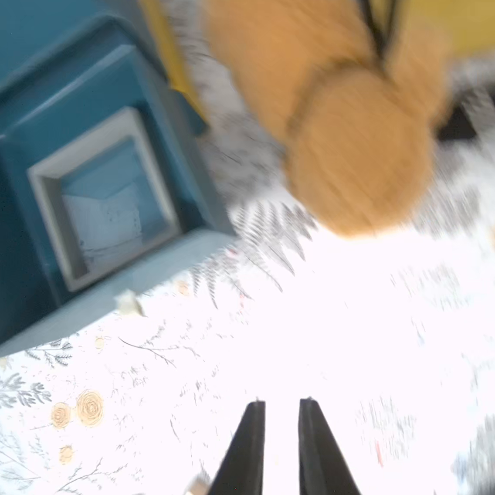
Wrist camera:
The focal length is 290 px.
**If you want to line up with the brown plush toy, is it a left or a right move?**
right

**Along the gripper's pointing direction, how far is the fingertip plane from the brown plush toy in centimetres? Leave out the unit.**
16.2

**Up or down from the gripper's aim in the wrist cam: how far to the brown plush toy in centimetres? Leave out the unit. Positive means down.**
-9.3

